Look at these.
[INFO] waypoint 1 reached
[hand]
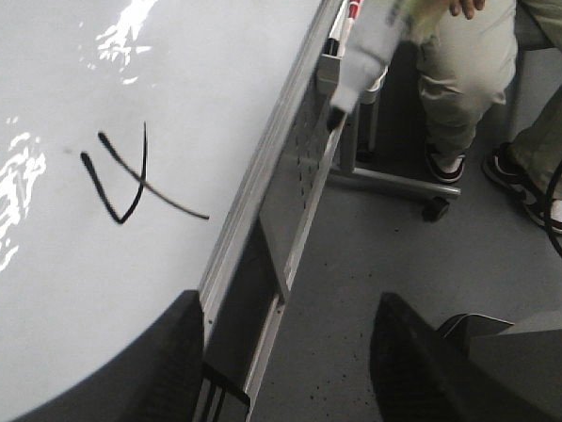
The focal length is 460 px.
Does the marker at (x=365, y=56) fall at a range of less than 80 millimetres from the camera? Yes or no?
No

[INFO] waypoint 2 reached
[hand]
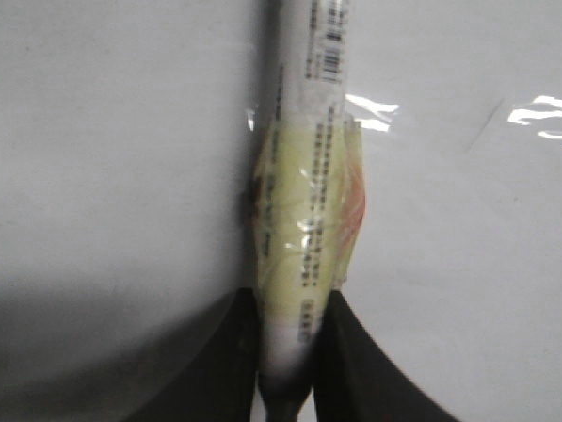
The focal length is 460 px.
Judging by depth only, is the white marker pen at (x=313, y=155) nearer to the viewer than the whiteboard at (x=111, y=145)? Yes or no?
Yes

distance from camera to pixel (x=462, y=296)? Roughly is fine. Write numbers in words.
One hundred forty-five millimetres

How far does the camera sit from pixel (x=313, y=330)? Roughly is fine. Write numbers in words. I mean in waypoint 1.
One thousand eighty-eight millimetres

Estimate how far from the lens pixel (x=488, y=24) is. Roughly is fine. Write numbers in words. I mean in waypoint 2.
One hundred twenty-one millimetres

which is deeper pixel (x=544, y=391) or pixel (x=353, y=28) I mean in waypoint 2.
Pixel (x=544, y=391)

